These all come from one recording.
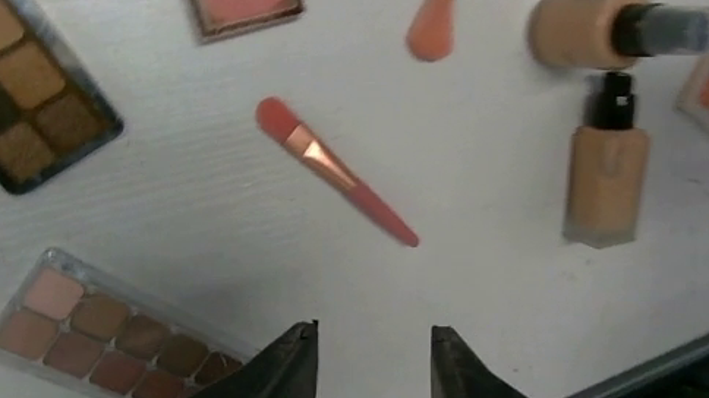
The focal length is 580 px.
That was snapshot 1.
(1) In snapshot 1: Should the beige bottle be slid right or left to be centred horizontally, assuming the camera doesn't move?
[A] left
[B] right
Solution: [A]
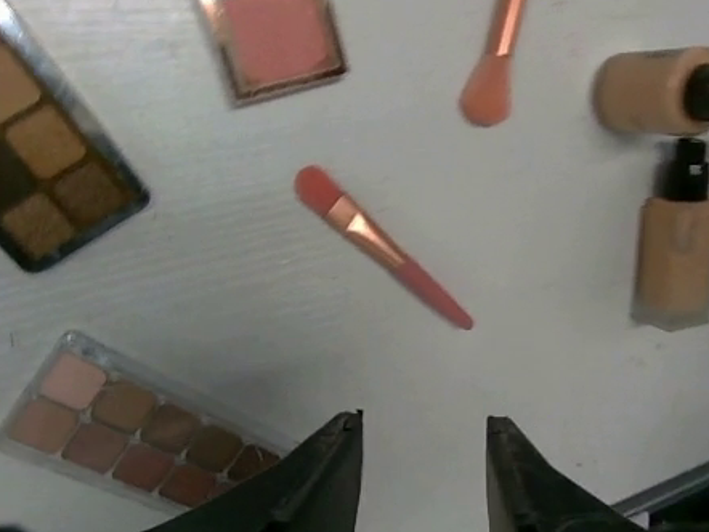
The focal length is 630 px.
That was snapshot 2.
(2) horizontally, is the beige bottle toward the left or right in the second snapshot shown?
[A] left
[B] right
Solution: [B]
